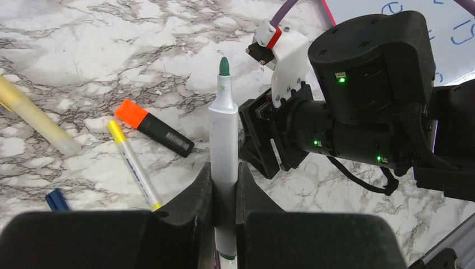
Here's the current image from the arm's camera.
(1) Any idea how wide the black highlighter is?
Solution: 1.0 inches
(2) What's the distance between the yellow pen at [33, 115] and the black highlighter at [162, 134]?
Solution: 5.4 inches
(3) What does the black highlighter measure lengthwise?
Solution: 4.2 inches
(4) What is the direct line distance between the yellow-ended pen at [133, 165] and the green-tipped pen at [223, 134]?
Solution: 9.2 inches
(5) hey which is further back, the yellow-ended pen at [133, 165] or the green-tipped pen at [223, 134]
Solution: the yellow-ended pen
